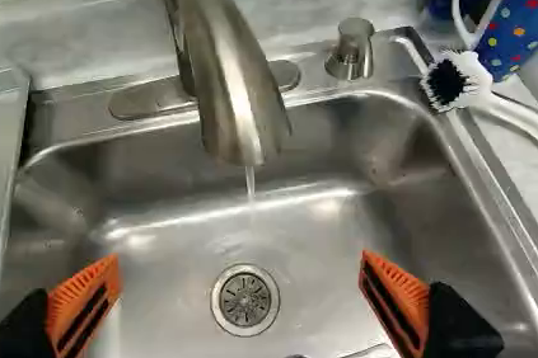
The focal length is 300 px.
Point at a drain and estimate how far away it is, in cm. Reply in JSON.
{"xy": [246, 291], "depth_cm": 50.6}
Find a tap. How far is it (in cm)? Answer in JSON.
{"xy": [223, 65], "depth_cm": 16.0}
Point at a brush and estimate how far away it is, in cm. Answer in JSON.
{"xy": [458, 81], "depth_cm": 33.5}
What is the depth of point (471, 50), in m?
0.37
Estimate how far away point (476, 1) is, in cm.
35.3
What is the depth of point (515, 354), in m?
0.29
